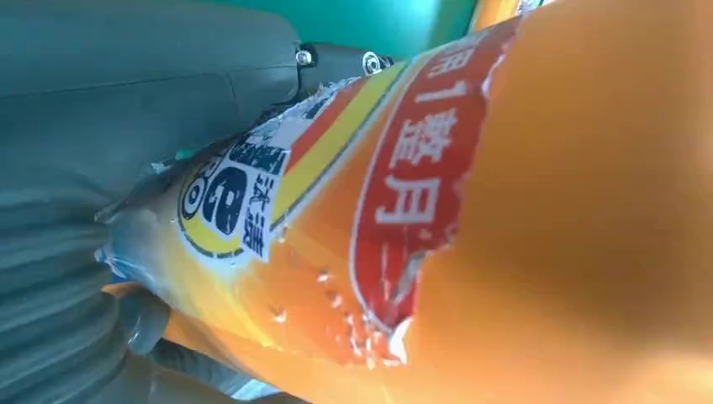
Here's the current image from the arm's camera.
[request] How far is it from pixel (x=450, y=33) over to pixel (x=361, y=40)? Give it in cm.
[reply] Approx. 18.8 centimeters.
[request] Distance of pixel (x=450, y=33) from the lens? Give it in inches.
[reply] Approx. 18.9 inches.
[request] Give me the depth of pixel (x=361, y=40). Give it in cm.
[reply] Approx. 35.2 centimeters.
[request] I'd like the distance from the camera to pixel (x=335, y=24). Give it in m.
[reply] Approx. 0.314 meters.
